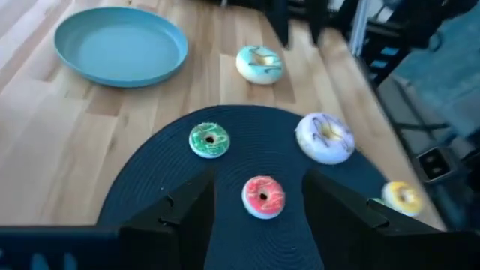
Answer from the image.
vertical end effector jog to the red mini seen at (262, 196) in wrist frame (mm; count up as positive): -106
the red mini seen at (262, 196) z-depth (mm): 283
